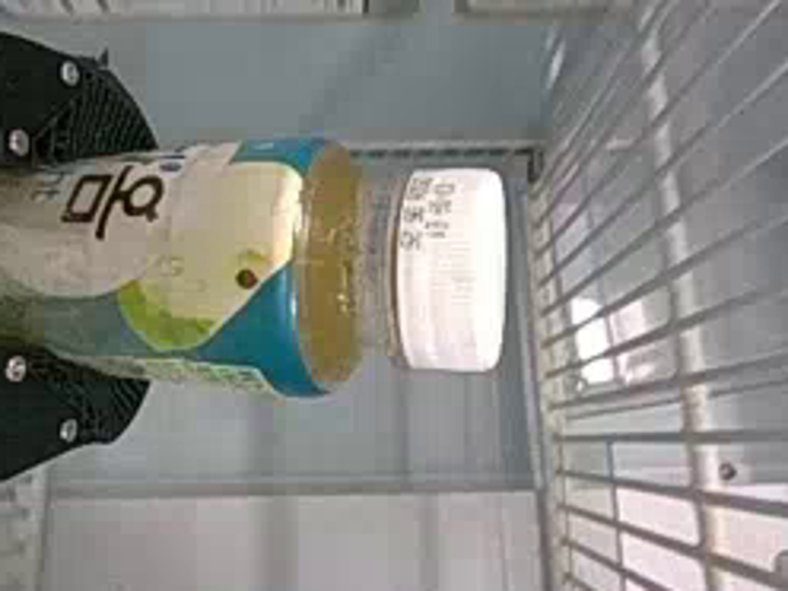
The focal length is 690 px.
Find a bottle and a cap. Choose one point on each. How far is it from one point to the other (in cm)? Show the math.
Bottle: pixel (233, 262), depth ~ 13.4 cm
Cap: pixel (452, 208), depth ~ 13.5 cm
Gap across the image ~ 4.4 cm
Depth gap = 13.5 - 13.4 = 0.1 cm
Total distance = sqrt(gap across the image**2 + depth gap**2) = sqrt(4.4**2 + 0.1**2) = 4.4 cm
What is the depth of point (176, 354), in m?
0.143
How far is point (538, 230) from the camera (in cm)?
38.6
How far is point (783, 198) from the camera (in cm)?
41.6
